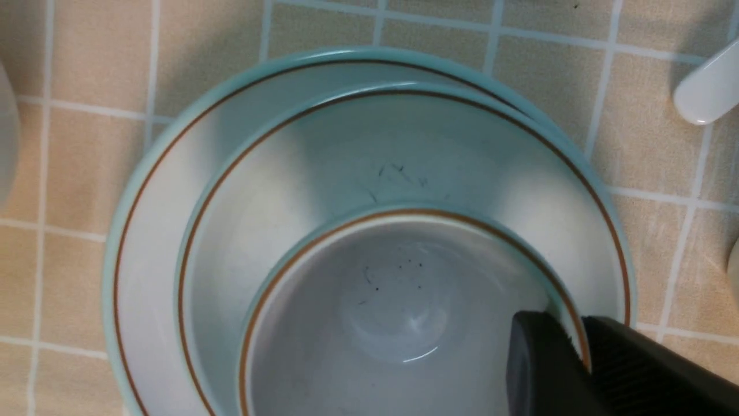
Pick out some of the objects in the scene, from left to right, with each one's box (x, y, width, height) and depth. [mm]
1. white plate: [102, 49, 454, 367]; 170 mm
2. white spoon: [674, 39, 65, 86]; 169 mm

